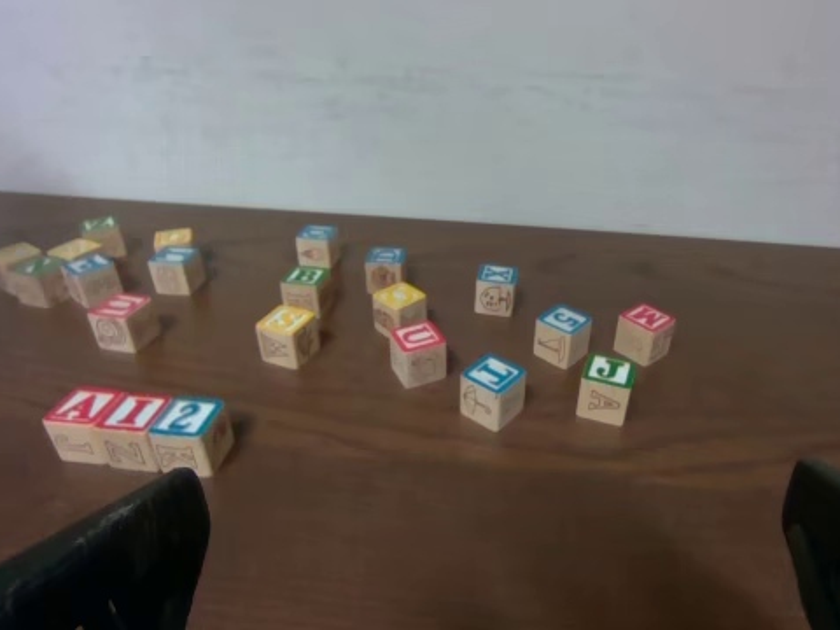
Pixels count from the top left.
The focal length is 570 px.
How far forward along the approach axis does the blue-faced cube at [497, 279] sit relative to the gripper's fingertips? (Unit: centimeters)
About 34.8 cm.
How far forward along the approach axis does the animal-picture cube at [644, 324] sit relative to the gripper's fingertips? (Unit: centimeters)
About 29.1 cm.
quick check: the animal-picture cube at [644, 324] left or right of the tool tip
Looks like right.
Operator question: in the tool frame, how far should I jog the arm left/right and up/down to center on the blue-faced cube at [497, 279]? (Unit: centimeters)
Aligning the claw with the blue-faced cube at [497, 279] in the end effector's frame takes 0.7 cm to the right and 9.2 cm down.
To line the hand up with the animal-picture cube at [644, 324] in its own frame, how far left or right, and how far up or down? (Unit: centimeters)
It's 11.0 cm to the right and 10.3 cm down in the gripper's frame.
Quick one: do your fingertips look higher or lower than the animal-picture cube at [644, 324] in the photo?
In the photo, the fingertips appear lower than the animal-picture cube at [644, 324].
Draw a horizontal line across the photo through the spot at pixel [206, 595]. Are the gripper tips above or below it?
In the photo, the gripper tips are above the spot at pixel [206, 595].
